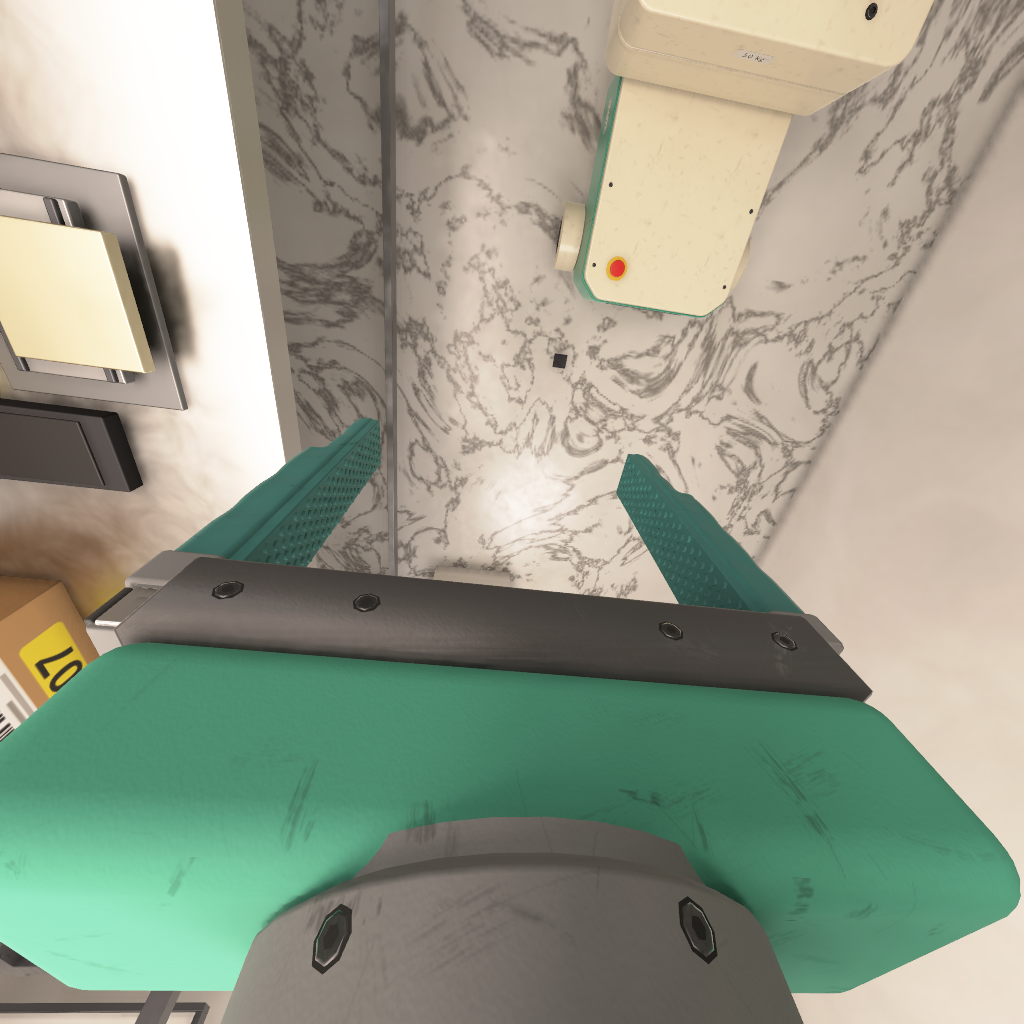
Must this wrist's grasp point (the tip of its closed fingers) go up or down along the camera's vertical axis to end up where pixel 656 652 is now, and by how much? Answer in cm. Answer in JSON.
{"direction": "down", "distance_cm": 5.4}

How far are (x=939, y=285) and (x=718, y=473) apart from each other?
713mm

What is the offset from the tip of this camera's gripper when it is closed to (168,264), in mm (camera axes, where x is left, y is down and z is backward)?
(299, -190, -136)

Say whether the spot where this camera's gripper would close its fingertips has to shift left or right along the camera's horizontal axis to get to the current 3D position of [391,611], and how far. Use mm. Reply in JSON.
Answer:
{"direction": "left", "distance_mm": 18}

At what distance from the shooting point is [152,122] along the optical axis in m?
0.30

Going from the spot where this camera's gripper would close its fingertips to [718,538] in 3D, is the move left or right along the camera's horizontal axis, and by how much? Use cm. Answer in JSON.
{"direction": "right", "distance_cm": 7.6}

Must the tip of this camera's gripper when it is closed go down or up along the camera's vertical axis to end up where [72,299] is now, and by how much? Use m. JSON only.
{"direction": "up", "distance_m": 0.145}

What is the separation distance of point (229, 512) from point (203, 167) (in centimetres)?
38.3

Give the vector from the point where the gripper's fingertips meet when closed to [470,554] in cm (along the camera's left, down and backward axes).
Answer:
(16.1, 19.8, -133.6)

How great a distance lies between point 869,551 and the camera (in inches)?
45.08

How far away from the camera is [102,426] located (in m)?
0.39

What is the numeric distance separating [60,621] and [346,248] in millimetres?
1013

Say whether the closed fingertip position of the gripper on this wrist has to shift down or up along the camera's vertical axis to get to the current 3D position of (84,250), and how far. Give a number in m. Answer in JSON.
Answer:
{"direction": "up", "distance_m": 0.174}

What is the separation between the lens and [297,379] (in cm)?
120.0

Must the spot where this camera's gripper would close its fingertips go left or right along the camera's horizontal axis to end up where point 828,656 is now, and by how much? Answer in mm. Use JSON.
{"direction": "right", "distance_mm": 67}

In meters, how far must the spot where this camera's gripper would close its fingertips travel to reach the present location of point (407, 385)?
1.12

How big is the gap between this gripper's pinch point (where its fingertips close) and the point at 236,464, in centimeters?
38.3

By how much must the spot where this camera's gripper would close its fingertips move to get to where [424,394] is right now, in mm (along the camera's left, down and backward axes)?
(274, -345, -1026)

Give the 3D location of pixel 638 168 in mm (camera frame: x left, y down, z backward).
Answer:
(-262, -712, -803)

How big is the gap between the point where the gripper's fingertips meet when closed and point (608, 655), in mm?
149
